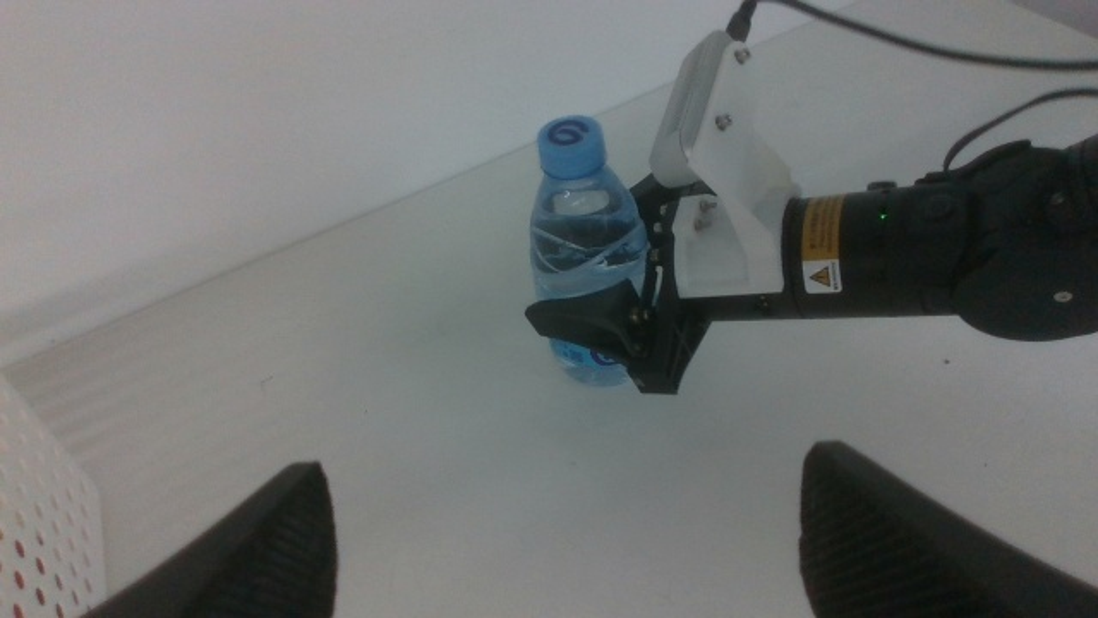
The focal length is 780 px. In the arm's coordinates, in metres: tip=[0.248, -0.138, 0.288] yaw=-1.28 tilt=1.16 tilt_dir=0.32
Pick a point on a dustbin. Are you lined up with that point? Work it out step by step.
Dustbin: pixel (42, 498)
Spot straight below the gripper: below the picture
Gap right in the picture ≈ -0.278 m
Gap up in the picture ≈ 0.155 m
Picture right, in the arm's axes = (cos(yaw), sin(yaw)) = (cos(-1.28), sin(-1.28)) = (0.287, -0.958)
Picture up, in the arm's axes = (-sin(yaw), cos(yaw)) = (0.958, 0.287)
Move = gap right × picture right + gap up × picture up = -0.278 × (0.287, -0.958) + 0.155 × (0.958, 0.287) = (0.069, 0.311) m
Target = tip + move = (0.248, -0.138) + (0.069, 0.311) = (0.317, 0.173) m
Distance to move = √(0.069² + 0.311²) = 0.319 m
Lined up (within 0.02 m)? 0.319 ≥ 0.02, so no
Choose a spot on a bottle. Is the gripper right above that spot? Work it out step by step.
Bottle: pixel (580, 258)
Spot straight below the gripper: below the picture
Gap right in the picture ≈ 0.002 m
Gap up in the picture ≈ 0.223 m
Picture right, in the arm's axes = (cos(yaw), sin(yaw)) = (cos(-1.28), sin(-1.28)) = (0.287, -0.958)
Picture up, in the arm's axes = (-sin(yaw), cos(yaw)) = (0.958, 0.287)
Move = gap right × picture right + gap up × picture up = 0.002 × (0.287, -0.958) + 0.223 × (0.958, 0.287) = (0.214, 0.062) m
Target = tip + move = (0.248, -0.138) + (0.214, 0.062) = (0.462, -0.076) m
Distance to move = √(0.214² + 0.062²) = 0.223 m
Lined up (within 0.02 m)? 0.223 ≥ 0.02, so no
